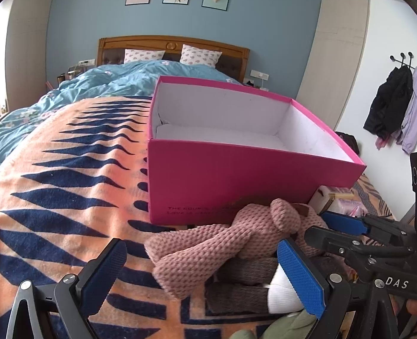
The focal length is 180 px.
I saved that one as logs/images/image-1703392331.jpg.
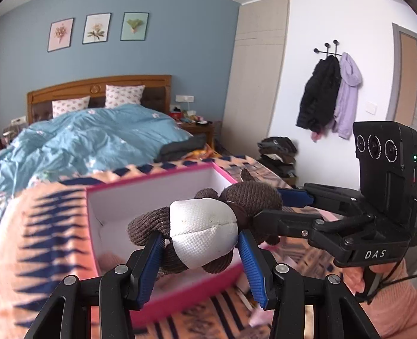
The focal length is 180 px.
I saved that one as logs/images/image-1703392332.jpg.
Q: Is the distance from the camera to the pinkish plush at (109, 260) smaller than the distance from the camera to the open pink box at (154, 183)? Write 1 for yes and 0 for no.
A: 1
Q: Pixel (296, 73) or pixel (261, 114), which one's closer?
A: Pixel (296, 73) is closest.
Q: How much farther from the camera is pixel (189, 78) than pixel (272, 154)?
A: 19 inches.
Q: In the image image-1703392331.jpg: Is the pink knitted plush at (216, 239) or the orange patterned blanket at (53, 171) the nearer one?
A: That's the pink knitted plush.
